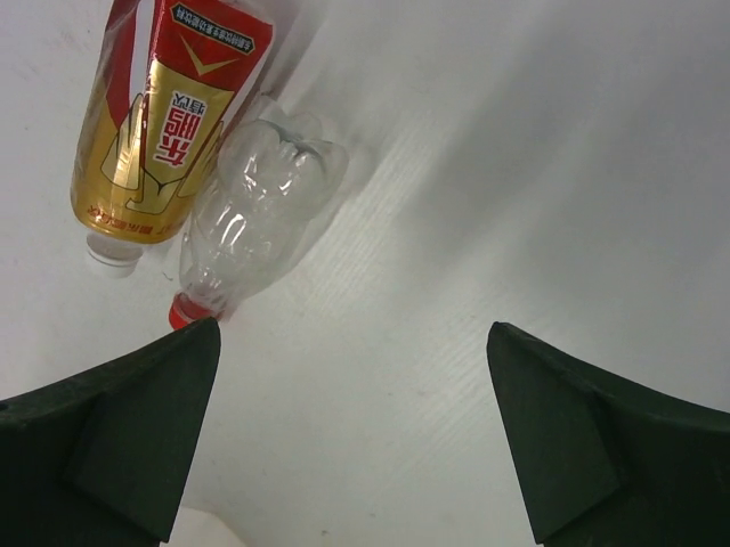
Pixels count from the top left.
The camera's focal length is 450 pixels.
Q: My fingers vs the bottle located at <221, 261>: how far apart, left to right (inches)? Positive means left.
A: 3
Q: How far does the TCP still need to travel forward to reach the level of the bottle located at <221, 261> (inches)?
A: 4
